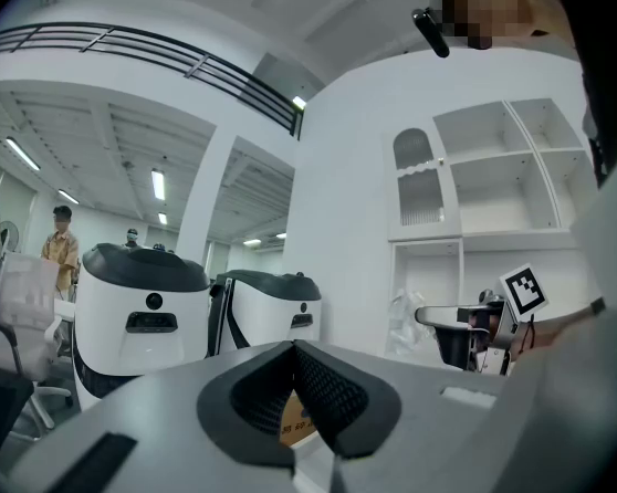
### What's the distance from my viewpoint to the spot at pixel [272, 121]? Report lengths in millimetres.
Around 1973 mm.

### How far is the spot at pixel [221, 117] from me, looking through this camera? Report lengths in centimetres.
Close to 129.4 cm.

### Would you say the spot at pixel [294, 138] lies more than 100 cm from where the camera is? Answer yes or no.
yes

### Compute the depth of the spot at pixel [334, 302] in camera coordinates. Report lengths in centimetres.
113.0 cm, roughly.

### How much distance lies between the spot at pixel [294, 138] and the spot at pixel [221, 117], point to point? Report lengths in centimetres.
Somewhere around 96.2 cm.

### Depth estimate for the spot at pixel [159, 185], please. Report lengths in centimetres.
Estimated at 205.5 cm.

